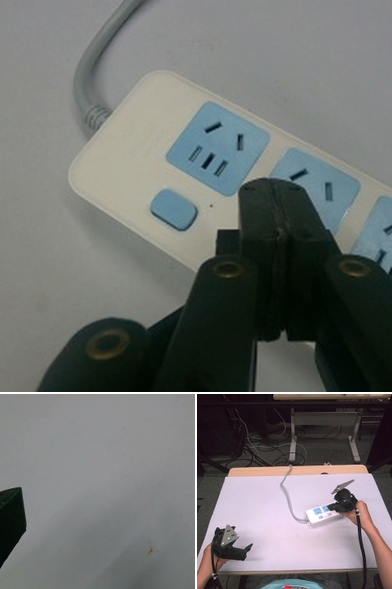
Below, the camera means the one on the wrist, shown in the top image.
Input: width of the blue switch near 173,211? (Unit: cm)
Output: 1.2 centimeters
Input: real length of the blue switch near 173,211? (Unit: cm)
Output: 1.8 centimeters
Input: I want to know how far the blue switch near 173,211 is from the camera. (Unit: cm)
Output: 14.8 centimeters
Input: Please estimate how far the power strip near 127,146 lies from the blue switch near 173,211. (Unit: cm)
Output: 3.7 centimeters
